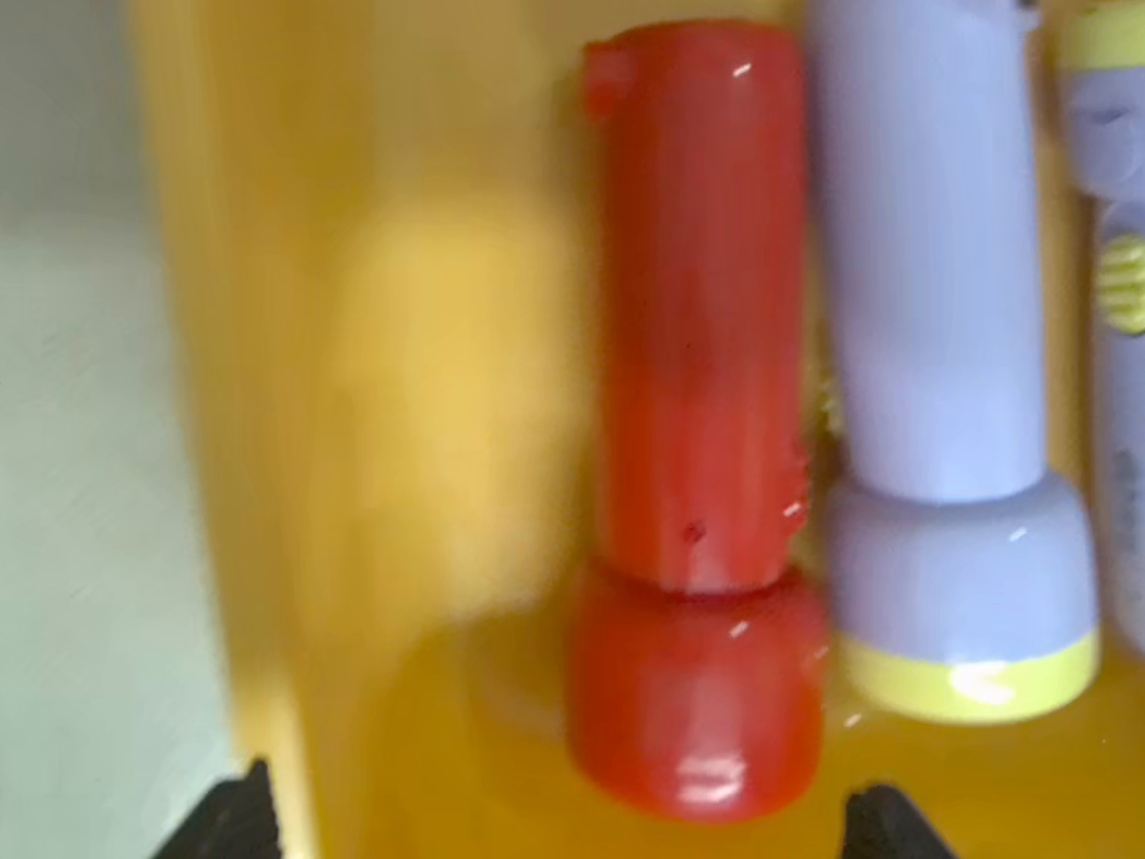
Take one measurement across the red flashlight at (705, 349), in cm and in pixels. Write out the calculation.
Physical size ≈ 12.3 cm
Edge pixels: (692, 818), (715, 21)
Size in pixels = √((715 - 692)² + (818 - 21)²) = 797 px
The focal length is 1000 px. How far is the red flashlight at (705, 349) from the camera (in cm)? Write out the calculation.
Depth = focal length · physical size / size in pixels = 1000 · 12.3 / 797 = 15.4 cm
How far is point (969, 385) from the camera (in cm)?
17.0
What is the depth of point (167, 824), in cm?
18.9
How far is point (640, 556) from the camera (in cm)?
17.0
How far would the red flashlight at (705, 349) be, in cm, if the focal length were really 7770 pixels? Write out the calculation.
Depth = focal length · physical size / size in pixels = 7770 · 12.3 / 797 = 119.9 cm
